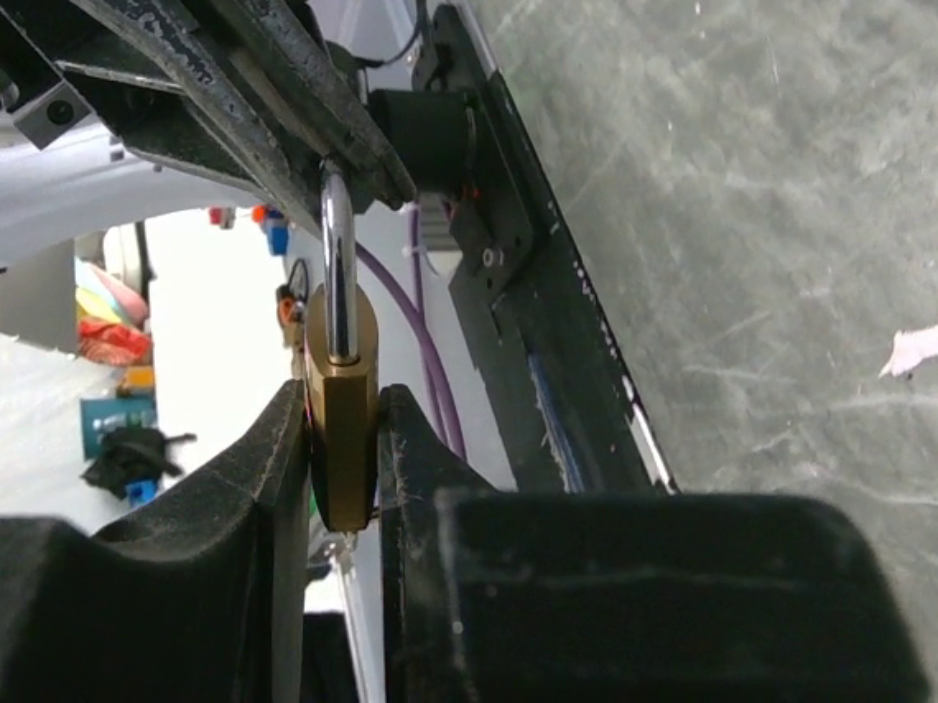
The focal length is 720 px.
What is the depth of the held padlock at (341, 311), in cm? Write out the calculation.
Physical size: about 6.0 cm
Edges: (341, 178), (341, 530)
Size in the image = 530 - 178 = 352 px
Distance = focal length * physical size / size in the image = 720 * 6.0 / 352 = 12.3 cm
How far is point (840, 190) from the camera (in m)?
0.221
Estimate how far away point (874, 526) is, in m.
0.214
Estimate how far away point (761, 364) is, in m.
0.251
